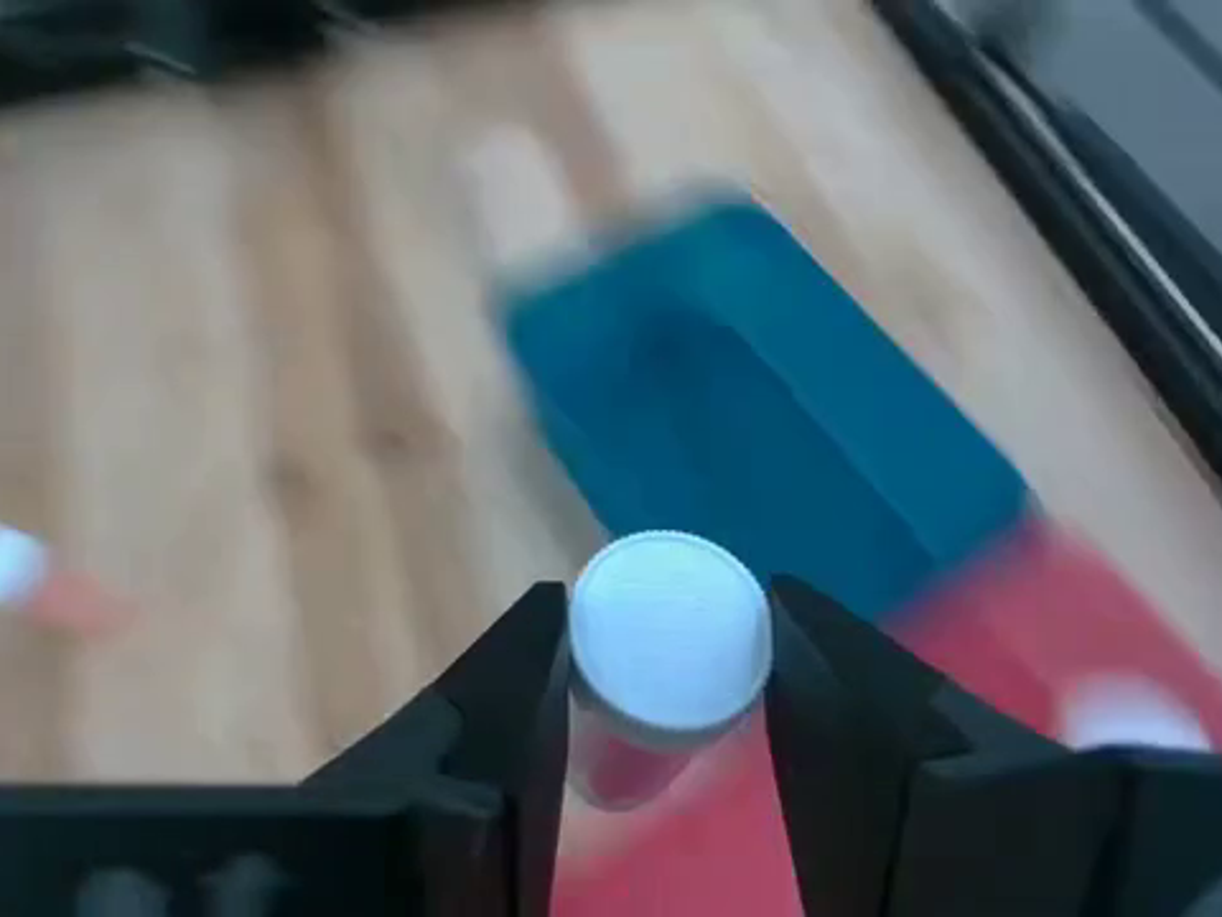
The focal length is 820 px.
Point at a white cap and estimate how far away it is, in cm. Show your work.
Position in the image: (668, 602)
Opposite edges: (670, 533), (670, 732)
Span in pixels = 732 - 533 = 199 px
Actual span ≈ 2.5 cm
Depth = focal length * actual span / span in pixels = 820 * 2.5 / 199 = 10.3 cm
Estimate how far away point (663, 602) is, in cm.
10.3
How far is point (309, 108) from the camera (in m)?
0.479
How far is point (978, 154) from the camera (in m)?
0.475
